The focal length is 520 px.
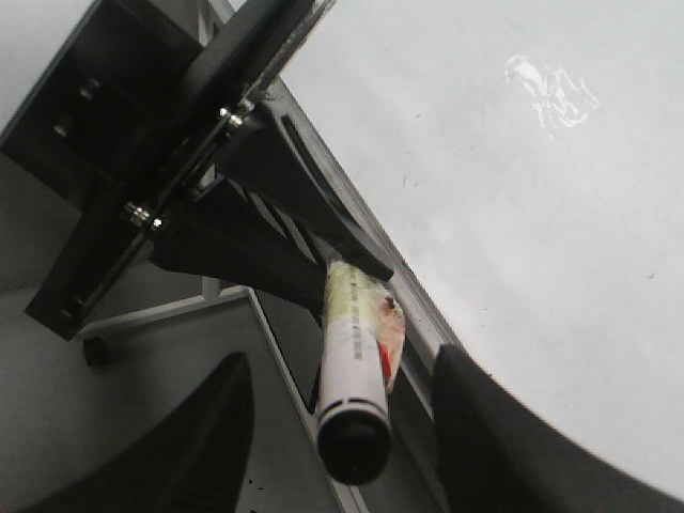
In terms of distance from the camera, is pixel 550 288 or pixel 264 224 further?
pixel 550 288

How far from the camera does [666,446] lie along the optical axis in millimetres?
238

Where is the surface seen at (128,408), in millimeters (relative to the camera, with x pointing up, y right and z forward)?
(-356, -474, 1150)

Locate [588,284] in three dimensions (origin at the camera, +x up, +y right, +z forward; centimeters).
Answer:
(-2.0, 12.5, 27.2)

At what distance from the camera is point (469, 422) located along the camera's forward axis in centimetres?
8.9

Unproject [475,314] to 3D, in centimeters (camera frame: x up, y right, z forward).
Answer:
(-4.1, 7.6, 31.1)

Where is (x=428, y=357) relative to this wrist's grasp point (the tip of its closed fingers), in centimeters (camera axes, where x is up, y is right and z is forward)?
(-3.8, 5.1, 21.0)

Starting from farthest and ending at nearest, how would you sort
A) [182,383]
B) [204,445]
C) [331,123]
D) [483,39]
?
[182,383]
[331,123]
[483,39]
[204,445]

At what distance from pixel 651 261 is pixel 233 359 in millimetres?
227

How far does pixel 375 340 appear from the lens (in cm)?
13.4

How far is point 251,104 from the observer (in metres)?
0.153

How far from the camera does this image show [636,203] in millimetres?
263

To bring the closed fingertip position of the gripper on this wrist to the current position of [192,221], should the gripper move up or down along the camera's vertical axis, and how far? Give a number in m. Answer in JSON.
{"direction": "up", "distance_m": 0.039}

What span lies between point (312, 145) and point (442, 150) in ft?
0.409

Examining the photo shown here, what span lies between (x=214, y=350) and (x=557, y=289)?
110.5 cm

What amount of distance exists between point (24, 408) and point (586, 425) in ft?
3.913

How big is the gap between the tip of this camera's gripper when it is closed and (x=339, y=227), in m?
0.065

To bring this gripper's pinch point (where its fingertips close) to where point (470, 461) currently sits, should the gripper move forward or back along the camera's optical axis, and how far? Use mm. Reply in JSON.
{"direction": "back", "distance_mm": 28}

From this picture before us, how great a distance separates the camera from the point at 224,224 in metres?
0.168

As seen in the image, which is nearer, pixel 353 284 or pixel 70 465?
pixel 353 284

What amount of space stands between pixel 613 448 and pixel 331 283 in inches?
7.10

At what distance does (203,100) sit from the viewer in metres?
0.146

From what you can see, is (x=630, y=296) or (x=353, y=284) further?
(x=630, y=296)

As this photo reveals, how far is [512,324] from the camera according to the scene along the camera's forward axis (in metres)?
0.295

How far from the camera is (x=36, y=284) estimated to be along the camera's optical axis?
50.37 inches

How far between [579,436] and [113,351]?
46.46 inches

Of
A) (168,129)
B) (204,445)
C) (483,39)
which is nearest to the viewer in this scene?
(204,445)
